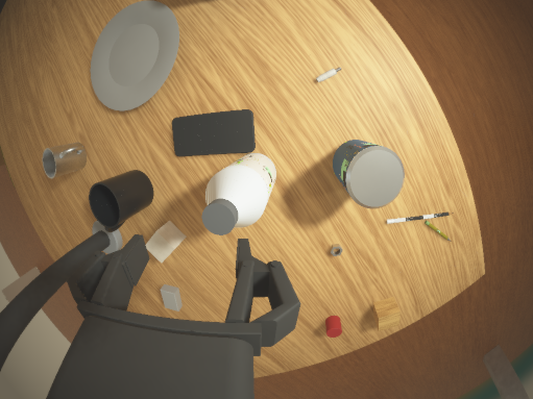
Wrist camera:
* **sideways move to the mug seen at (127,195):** Left 0.163 m
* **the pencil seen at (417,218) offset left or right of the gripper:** Right 0.330 m
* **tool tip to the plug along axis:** 0.219 m
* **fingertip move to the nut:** Right 0.191 m, then down 0.158 m, then forward 0.180 m
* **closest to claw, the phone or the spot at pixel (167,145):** The phone
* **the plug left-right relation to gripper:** Right
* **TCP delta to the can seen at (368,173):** Right 0.171 m, then up 0.018 m, then forward 0.099 m
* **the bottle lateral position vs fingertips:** Right 0.030 m
